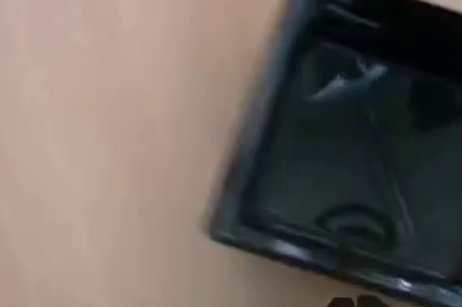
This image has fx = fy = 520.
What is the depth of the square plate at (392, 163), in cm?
10.9
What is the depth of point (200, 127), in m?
0.130
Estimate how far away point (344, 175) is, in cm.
11.3
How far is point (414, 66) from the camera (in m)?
0.117
